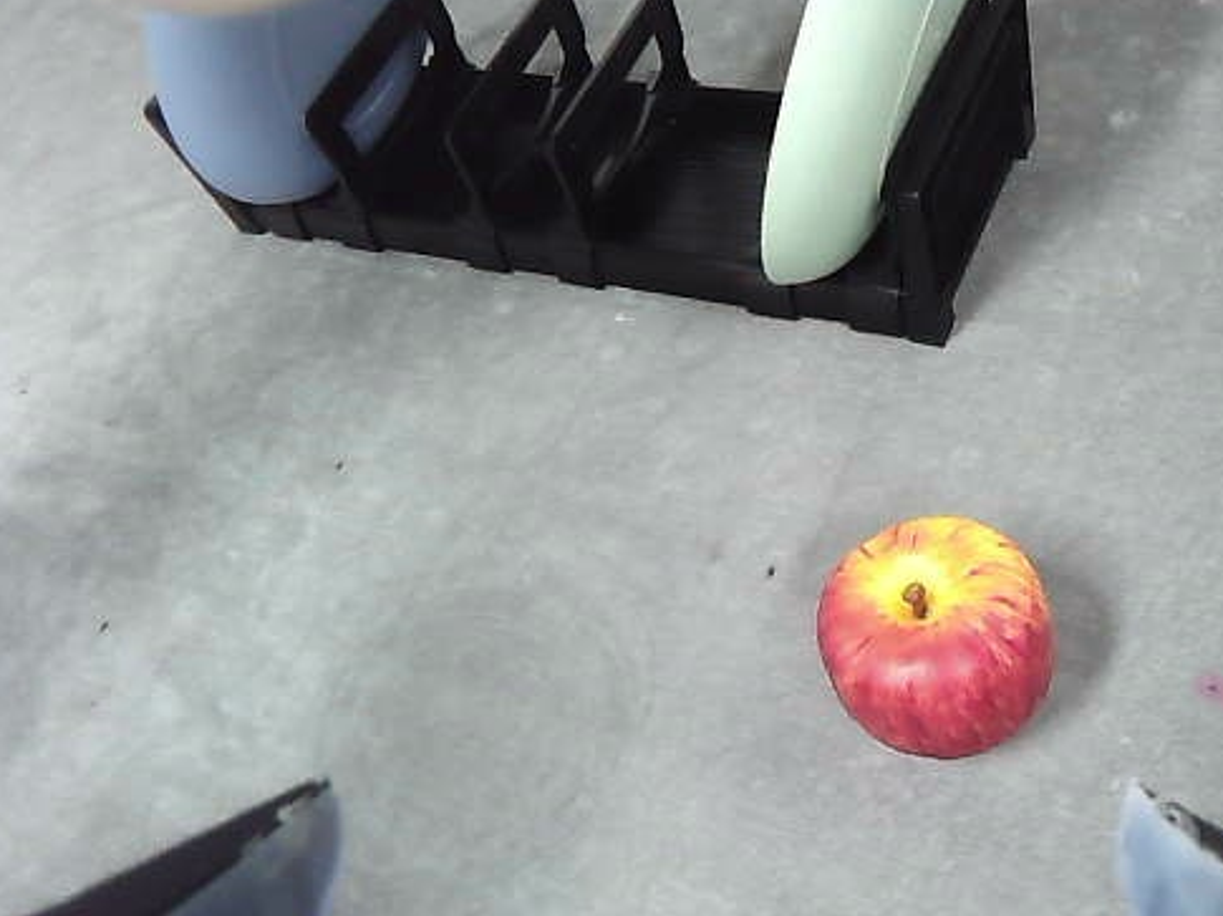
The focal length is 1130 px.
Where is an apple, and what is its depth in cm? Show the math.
Pixel: (934, 632)
Edges: (885, 531), (993, 746)
Span in the image = sqrt((993 - 885)^2 + (746 - 531)^2) = 241 px
Actual span ≈ 7.3 cm
Distance from the camera = focal length * actual span / span in the image = 1130 * 7.3 / 241 = 34.2 cm
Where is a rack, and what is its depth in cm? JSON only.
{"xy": [598, 177], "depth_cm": 51.3}
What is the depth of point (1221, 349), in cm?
42.3
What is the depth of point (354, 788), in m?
0.425
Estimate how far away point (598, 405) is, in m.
0.488
